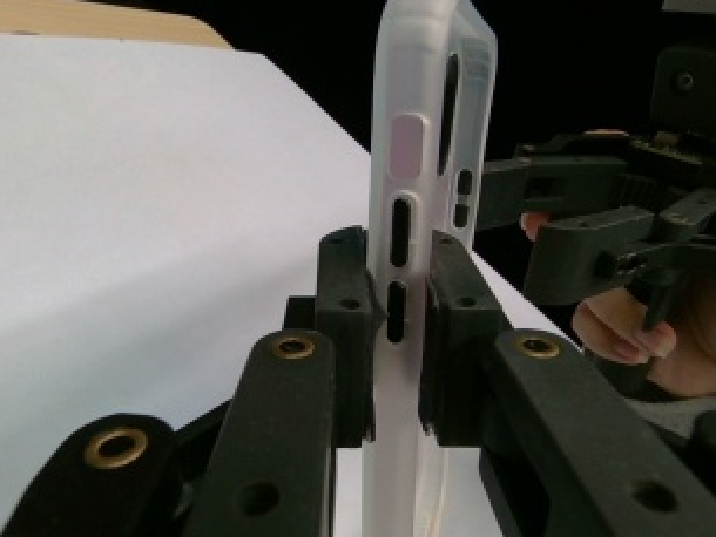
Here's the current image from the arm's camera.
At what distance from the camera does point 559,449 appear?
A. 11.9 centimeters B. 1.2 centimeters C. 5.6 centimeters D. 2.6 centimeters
C
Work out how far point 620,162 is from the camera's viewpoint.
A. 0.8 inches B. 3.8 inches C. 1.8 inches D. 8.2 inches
D
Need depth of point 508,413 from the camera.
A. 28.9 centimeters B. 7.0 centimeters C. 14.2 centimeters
B
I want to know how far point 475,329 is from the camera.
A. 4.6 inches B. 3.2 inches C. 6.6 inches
B
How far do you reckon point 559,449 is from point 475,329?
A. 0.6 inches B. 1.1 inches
B
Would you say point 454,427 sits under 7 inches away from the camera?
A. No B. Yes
B
